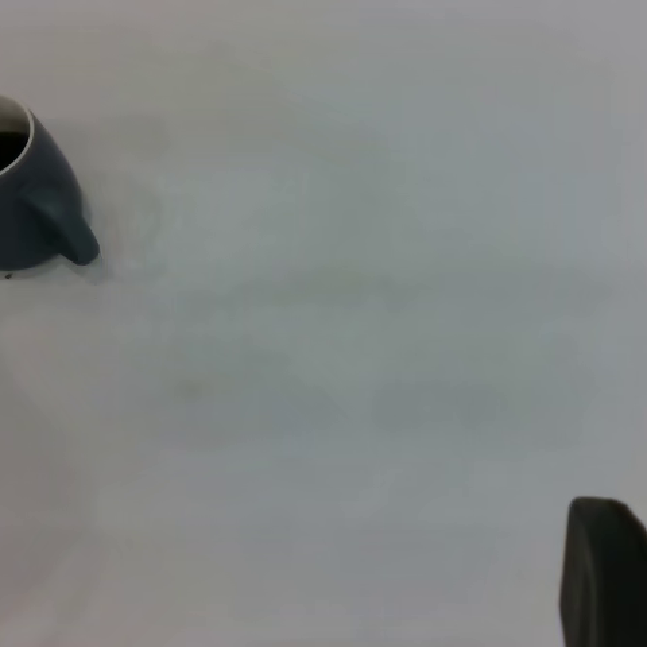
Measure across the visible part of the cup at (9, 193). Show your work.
Real size ~ 11.2 cm
Edges: (1, 96), (16, 270)
Apparent size = sqrt((16 - 1)**2 + (270 - 96)**2) = 175 px
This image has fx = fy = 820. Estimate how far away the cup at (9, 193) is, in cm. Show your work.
Distance from the camera = focal length * real size / apparent size = 820 * 11.2 / 175 = 52.5 cm
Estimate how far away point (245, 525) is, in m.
0.473
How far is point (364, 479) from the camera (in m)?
0.488
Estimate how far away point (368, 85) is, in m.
0.648
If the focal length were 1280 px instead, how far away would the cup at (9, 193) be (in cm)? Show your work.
Distance from the camera = focal length * real size / apparent size = 1280 * 11.2 / 175 = 81.9 cm
